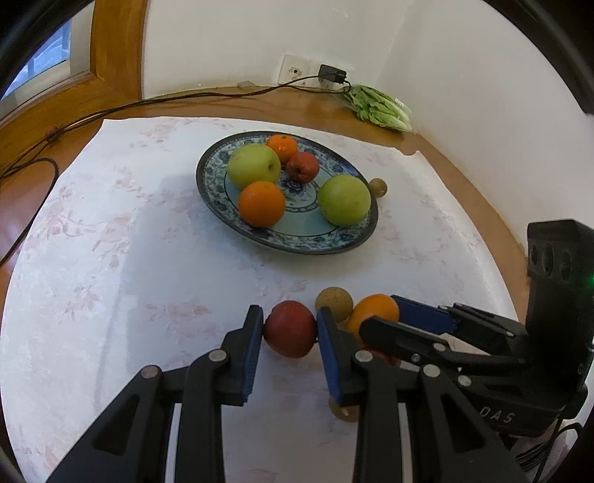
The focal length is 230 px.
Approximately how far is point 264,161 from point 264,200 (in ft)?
0.12

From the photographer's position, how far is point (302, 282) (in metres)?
0.17

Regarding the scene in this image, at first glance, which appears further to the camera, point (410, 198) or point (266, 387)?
point (410, 198)

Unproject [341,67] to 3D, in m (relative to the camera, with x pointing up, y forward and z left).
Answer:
(0.551, 0.494, -0.160)

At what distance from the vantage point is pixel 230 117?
305 millimetres

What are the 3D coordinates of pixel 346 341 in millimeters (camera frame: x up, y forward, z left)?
(-37, 88, -24)

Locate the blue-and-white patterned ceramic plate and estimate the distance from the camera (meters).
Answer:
[288, 243], 0.167 meters

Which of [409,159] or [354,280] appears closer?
[354,280]

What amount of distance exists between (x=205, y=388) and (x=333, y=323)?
6.4cm

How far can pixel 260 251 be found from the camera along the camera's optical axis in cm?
17.0

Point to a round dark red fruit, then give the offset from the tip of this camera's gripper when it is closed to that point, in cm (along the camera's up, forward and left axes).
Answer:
(290, 329), offset (-0.3, -2.2, -0.2)

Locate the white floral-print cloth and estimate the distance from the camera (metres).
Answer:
(111, 260), 0.131 metres

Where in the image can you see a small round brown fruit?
(334, 303)

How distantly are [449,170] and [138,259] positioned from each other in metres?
0.68

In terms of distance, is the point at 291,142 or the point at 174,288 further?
the point at 291,142

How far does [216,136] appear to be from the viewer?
9.98 inches

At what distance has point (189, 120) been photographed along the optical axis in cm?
26.9

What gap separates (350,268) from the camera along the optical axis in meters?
0.18

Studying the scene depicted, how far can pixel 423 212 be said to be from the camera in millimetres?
273

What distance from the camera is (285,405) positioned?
114 mm

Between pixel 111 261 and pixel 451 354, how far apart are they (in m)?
0.22
